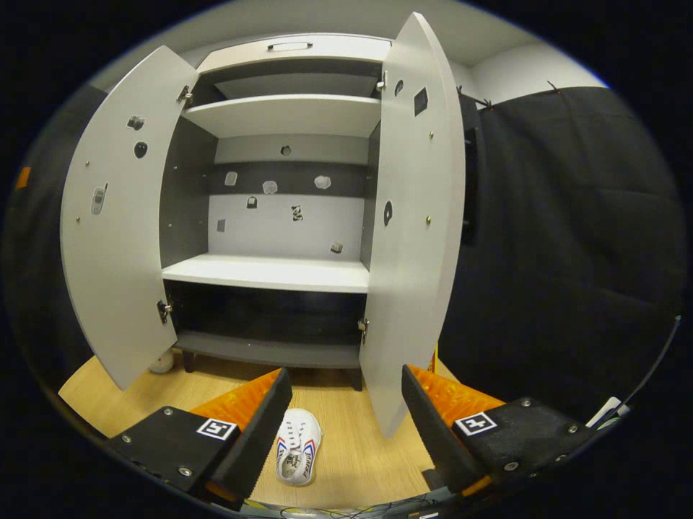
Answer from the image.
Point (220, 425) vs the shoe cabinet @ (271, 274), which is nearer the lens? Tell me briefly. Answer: Point (220, 425), it seems.
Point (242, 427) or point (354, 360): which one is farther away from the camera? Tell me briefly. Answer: Point (354, 360), I'd say.
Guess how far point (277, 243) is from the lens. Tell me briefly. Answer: Roughly 0.775 meters.
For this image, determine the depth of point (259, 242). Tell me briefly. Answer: Maybe 0.762 meters.
